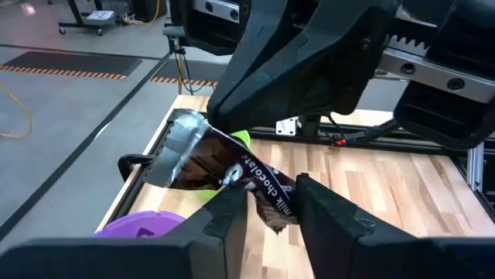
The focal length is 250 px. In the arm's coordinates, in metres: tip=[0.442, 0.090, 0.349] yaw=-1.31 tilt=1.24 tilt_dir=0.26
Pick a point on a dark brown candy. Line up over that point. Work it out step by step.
Dark brown candy: pixel (231, 167)
Where the gripper would land: (272, 185)
Offset right in the image ~ -0.017 m
Offset up in the image ~ -0.005 m (measured in the arm's xy plane; from this camera angle, the point appears above the landing spot)
Image right, in the arm's axes = (cos(yaw), sin(yaw)) = (cos(-1.31), sin(-1.31)) = (0.258, -0.966)
Image up, in the arm's axes = (-sin(yaw), cos(yaw)) = (0.966, 0.258)
Move = offset right * image right + offset up * image up = -0.017 * (0.258, -0.966) + (-0.005) * (0.966, 0.258) = (-0.009, 0.015) m
New position = tip + move = (0.442, 0.090) + (-0.009, 0.015) = (0.433, 0.105) m
Distance to move = sqrt((-0.009)**2 + 0.015**2) = 0.017 m
Lined up to begin with (within 0.02 m)? 0.017 < 0.02, so yes
